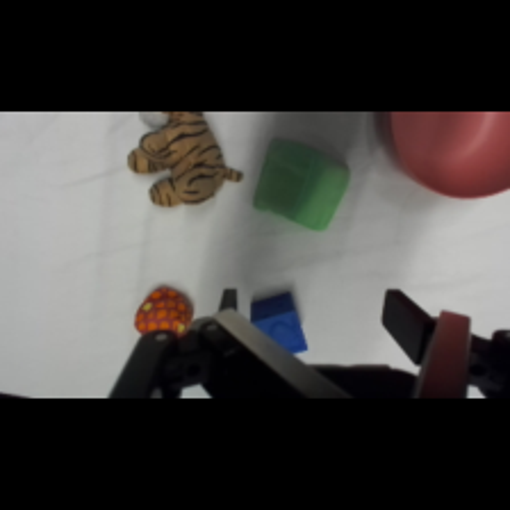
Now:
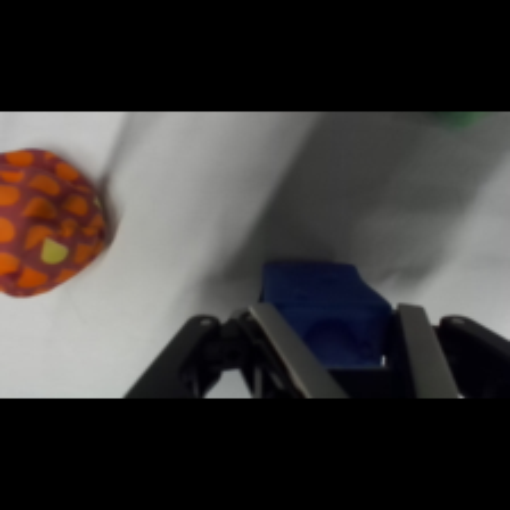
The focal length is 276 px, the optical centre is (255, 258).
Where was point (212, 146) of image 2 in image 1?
[224, 265]
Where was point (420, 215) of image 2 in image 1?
[322, 265]
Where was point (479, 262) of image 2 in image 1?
[359, 277]
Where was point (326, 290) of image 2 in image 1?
[284, 313]
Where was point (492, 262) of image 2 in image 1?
[365, 275]
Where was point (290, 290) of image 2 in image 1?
[270, 317]
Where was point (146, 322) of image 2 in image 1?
hidden
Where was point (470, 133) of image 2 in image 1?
[328, 229]
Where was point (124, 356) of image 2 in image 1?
hidden
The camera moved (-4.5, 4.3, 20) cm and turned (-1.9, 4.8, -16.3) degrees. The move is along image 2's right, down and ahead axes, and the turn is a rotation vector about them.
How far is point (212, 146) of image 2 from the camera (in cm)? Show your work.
In image 1: (224, 265)
Lens distortion: small
With the camera's turn undone = (224, 265) rotated by (1.9, -4.8, 16.3) degrees = (201, 244)
Parallax in y = 244 − 146 = 98 px
Pixels from centre = 244 − 258 = -14 px
Depth = (focal length × move down − pixels from centre × move ahead) / parallax = (276 × 4.3 − (-14) × 20) / 98 = (1186.8 − (-280)) / 98 = 1466.8 / 98 = 15.0 cm
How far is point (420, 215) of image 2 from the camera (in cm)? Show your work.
In image 1: (322, 265)
Lens distortion: small
With the camera's turn undone = (322, 265) rotated by (1.9, -4.8, 16.3) degrees = (295, 271)
Parallax in x = 295 − 420 = -125 px
Pixels from centre = 295 − 255 = 40 px
Depth = (focal length × move right − pixels from centre × move ahead) / parallax = (276 × (-4.5) − 40 × 20) / (-125) = (-1242 − 800) / (-125) = -2042 / (-125) = 16.3 cm
